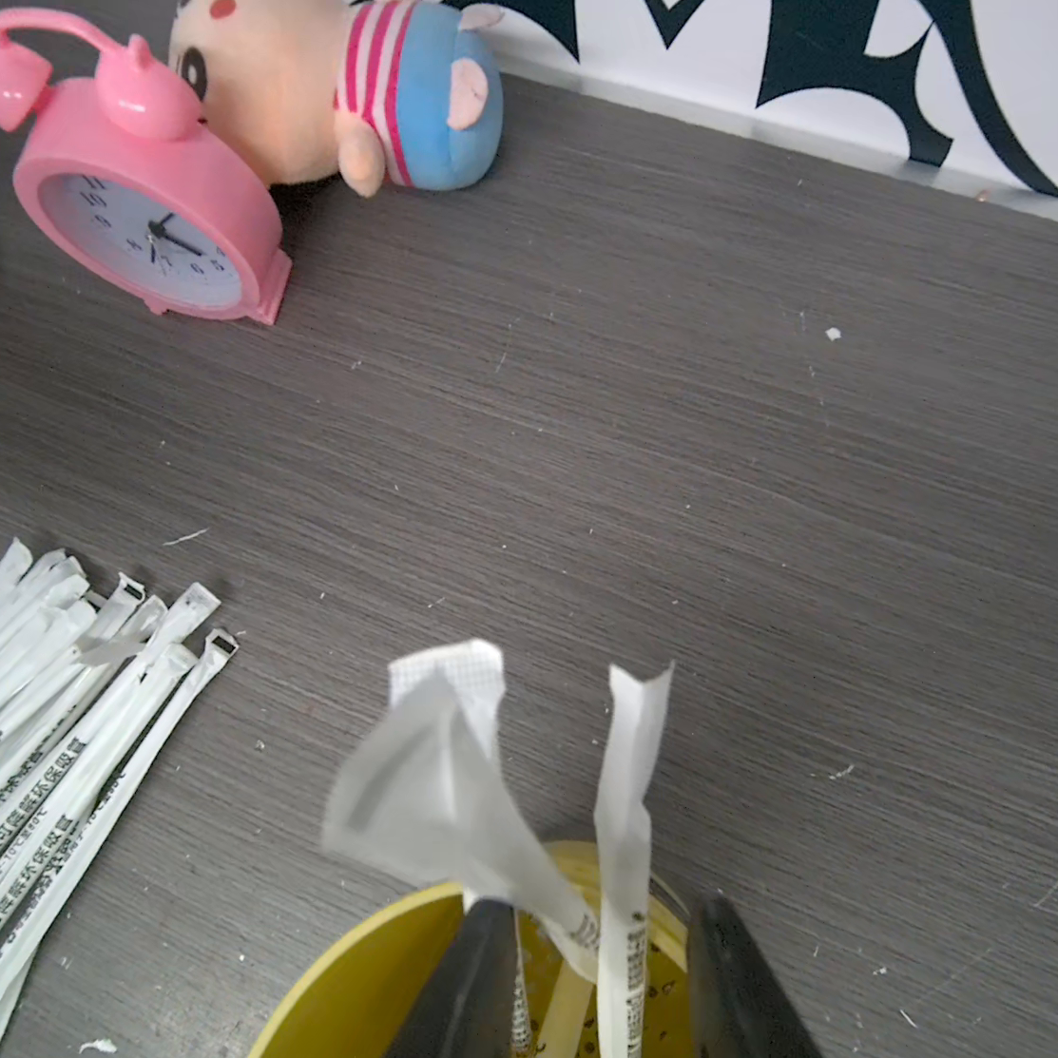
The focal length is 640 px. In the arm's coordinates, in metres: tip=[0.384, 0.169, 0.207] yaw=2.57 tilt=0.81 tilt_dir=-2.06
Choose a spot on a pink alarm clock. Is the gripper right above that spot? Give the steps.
Pink alarm clock: at (147, 225)
Spot straight below the gripper: (652, 853)
Gap right in the image: about -0.240 m
Gap up in the image: about 0.263 m
Image right, in the arm's axes = (cos(yaw), sin(yaw)) = (cos(2.57), sin(2.57)) = (-0.841, 0.541)
Image up, in the arm's axes = (-sin(yaw), cos(yaw)) = (-0.541, -0.841)
Move = gap right * image right + gap up * image up = -0.240 * (-0.841, 0.541) + 0.263 * (-0.541, -0.841) = (0.060, -0.351) m
Goal = tip + move = (0.384, 0.169) + (0.060, -0.351) = (0.444, -0.182) m
Distance to move = sqrt(0.060^2 + (-0.351)^2) = 0.356 m
Lined up (within 0.02 m)? 0.356 >= 0.02, so no
